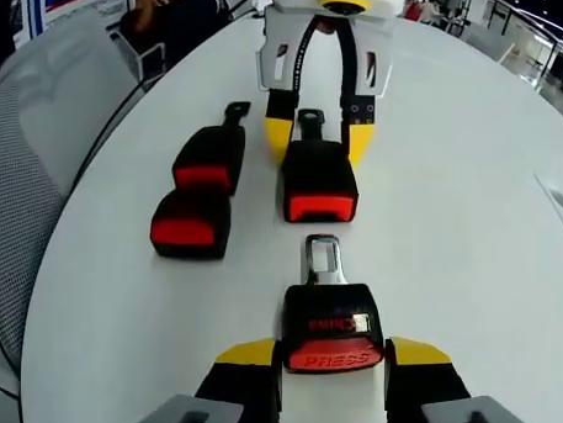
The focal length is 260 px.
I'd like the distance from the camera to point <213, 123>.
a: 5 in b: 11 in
b
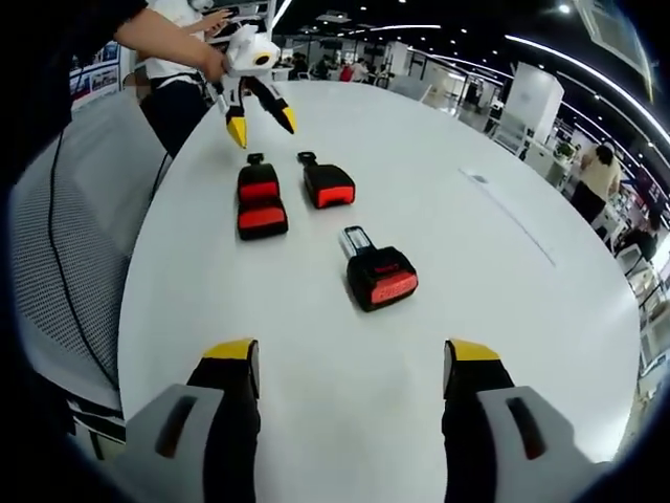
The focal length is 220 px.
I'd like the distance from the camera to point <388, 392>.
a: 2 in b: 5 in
b
